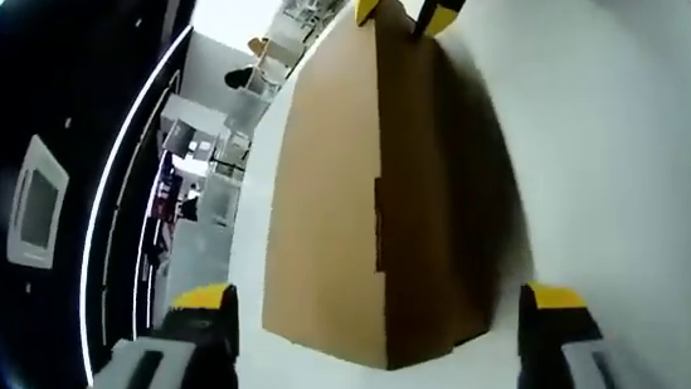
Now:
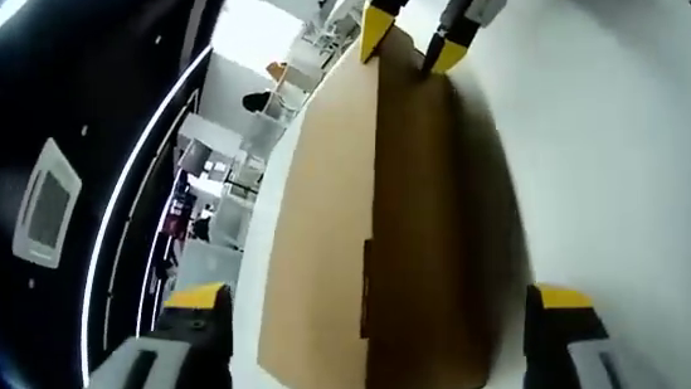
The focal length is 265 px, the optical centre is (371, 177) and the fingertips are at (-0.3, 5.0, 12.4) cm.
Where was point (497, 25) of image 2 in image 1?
out of view
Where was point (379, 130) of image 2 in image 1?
[380, 89]
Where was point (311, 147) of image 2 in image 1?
[307, 108]
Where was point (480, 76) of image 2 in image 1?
[470, 43]
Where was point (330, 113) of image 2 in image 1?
[325, 75]
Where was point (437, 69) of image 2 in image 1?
[429, 32]
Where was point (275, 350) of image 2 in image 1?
[281, 313]
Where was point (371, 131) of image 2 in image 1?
[373, 90]
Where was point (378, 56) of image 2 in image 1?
[373, 19]
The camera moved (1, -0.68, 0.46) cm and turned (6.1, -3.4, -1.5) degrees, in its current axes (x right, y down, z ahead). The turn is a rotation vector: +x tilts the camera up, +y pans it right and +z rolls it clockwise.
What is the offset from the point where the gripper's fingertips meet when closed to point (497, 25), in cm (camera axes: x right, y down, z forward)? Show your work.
Same point in image 1: out of view, so can't triangulate
Depth ≈ 22.3 cm
Right of the camera ≈ 13.4 cm
Down from the camera ≈ -16.0 cm
Offset = (right, down, depth) − fingertips = (13.4, -16.0, 22.3) − (-0.3, 5.0, 12.4) = (13.7, -21.0, 9.9) cm
Is that point where the fingertips would close? no
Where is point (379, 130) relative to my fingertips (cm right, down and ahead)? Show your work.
Same point in image 1: (380, 89)
Lens distortion: small
With the camera's turn undone = (380, 89) rotated by (-6.1, 3.4, 1.5) degrees = (397, 120)
Shift in x = 397 − 379 = 18 px
Pixels from centre = 397 − 371 = 26 px
Depth = (focal length × move right − pixels from centre × move ahead) / shift = (265 × 1 − 26 × 0.46) / 18 = (265 − 11.96) / 18 = 253.04 / 18 = 14.1 cm
Right of the camera = (x − centre x) × depth / focal length = (379 − 371) × 14.1 / 265 = 0.4 cm
Down from the camera = (y − centre y) × depth / focal length = (130 − 177) × 14.1 / 265 = -2.5 cm
Offset = (right, down, depth) − fingertips = (0.4, -2.5, 14.1) − (-0.3, 5.0, 12.4) = (0.7, -7.5, 1.7) cm
Is that point where the fingertips would close? no
